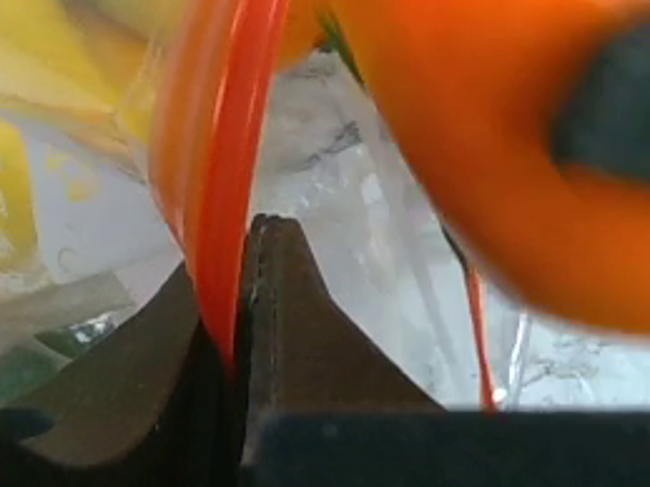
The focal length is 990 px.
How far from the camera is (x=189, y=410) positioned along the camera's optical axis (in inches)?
3.13

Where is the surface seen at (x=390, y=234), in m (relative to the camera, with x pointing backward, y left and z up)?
(-0.379, -0.025, 0.004)

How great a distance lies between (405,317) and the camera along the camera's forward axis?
38.6 centimetres

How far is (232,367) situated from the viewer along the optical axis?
0.316ft

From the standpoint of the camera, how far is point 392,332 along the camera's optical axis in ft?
1.263

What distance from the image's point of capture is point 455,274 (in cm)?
39.2

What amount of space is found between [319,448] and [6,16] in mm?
247

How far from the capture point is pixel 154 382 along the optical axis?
3.40 inches

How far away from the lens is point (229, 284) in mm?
111

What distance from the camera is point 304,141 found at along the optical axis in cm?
36.7

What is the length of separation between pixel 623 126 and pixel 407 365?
30.6 centimetres

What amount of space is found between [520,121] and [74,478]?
6.7 cm

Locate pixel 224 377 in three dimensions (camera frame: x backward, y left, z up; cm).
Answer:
(-8.8, 0.9, -1.1)

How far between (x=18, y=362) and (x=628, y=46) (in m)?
0.263

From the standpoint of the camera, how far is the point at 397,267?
0.381m

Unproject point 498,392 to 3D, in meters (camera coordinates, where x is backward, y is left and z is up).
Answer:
(-0.409, -0.069, -0.059)

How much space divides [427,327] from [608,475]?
0.358m
